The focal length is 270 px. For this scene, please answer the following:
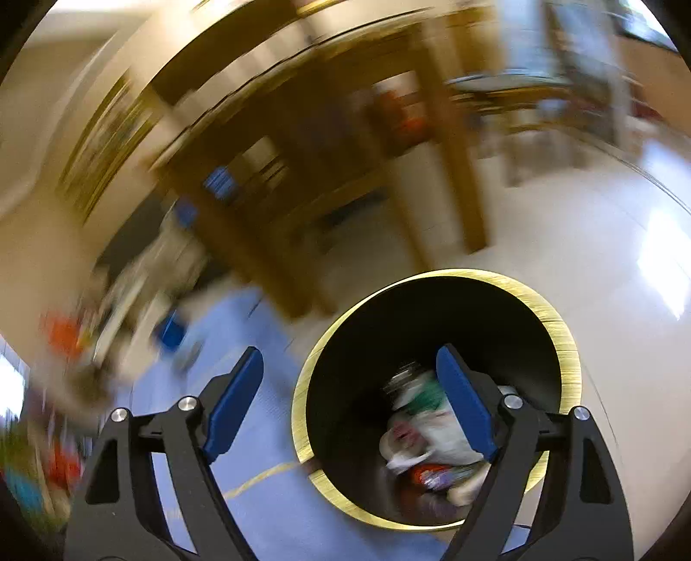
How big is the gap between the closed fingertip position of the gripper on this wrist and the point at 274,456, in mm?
124

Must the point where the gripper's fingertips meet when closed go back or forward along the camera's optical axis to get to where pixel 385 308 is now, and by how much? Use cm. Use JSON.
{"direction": "forward", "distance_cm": 15.2}

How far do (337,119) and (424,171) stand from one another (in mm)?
1017

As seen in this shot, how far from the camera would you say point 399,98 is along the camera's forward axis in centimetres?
158.0

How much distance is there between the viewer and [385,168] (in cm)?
60.7

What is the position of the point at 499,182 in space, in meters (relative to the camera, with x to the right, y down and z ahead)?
(0.686, -0.434, 1.008)

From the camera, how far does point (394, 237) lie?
1078 mm

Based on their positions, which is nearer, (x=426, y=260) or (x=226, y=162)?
(x=226, y=162)

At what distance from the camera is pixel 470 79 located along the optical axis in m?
1.000

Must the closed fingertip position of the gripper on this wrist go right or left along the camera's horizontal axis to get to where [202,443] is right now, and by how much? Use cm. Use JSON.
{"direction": "left", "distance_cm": 4.3}

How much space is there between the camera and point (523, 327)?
0.206 metres

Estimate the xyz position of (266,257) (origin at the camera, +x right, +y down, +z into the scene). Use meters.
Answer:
(-0.274, -0.068, 0.858)

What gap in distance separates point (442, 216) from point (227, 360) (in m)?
0.988

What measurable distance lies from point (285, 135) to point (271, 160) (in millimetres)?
76

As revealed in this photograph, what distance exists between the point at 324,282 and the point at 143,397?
83.5cm

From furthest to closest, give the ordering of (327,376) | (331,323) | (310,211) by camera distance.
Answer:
(331,323) → (310,211) → (327,376)

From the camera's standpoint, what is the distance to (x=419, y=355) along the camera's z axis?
31.0 centimetres

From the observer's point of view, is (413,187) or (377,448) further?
(413,187)

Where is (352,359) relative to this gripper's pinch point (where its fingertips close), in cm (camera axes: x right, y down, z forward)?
(0.3, 5.4, 15.6)

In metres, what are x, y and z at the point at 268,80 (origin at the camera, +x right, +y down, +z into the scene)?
(-0.171, -0.426, 0.437)

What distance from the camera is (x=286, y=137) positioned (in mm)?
529

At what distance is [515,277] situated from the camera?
680 millimetres

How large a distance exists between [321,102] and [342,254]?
2.405 feet

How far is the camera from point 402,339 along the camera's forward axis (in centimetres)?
30.0

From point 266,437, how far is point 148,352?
1.445 metres

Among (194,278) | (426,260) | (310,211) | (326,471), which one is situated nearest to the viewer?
(326,471)
